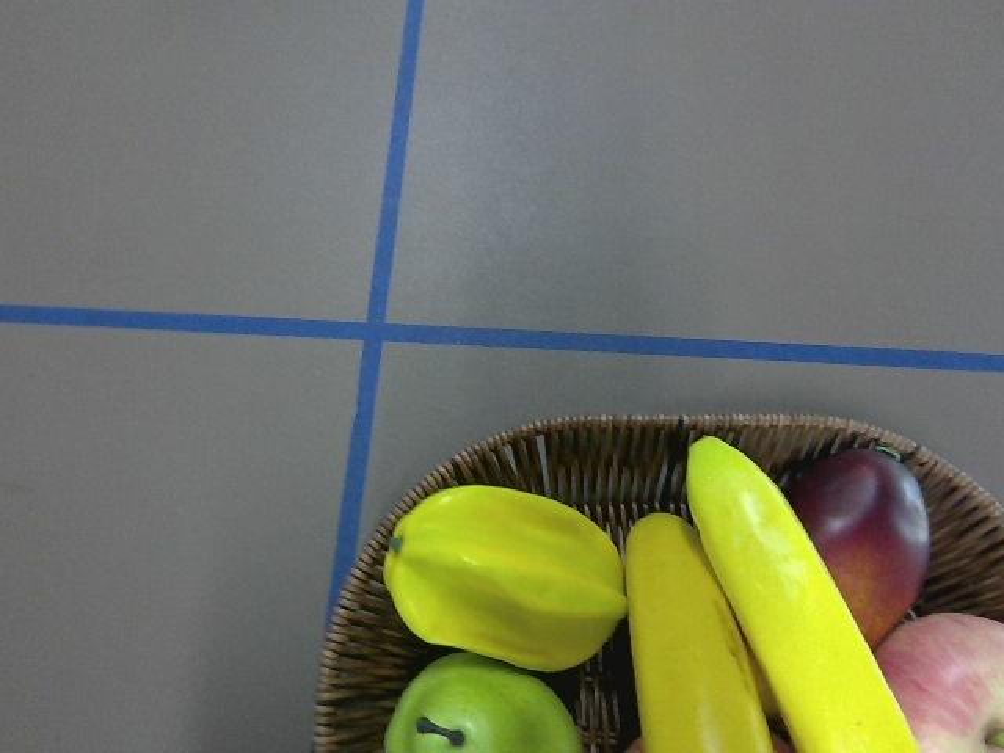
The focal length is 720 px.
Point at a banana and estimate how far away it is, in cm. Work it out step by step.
Location: (775, 549)
Opposite edges: (741, 628), (833, 583)
Size in pixels = √((833 - 741)² + (628 - 583)²) = 102 px
Physical size ≈ 3.1 cm
Depth = focal length · physical size / size in pixels = 720 · 3.1 / 102 = 21.9 cm
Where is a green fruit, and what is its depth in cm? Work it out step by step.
Location: (468, 705)
Opposite edges: (399, 702), (560, 702)
Size in pixels = 560 - 399 = 161 px
Physical size ≈ 5.7 cm
Depth = focal length · physical size / size in pixels = 720 · 5.7 / 161 = 25.5 cm
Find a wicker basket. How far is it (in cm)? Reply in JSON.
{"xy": [612, 466], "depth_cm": 30.2}
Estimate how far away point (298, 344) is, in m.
0.356
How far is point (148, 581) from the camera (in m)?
0.321
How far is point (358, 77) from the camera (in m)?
0.403
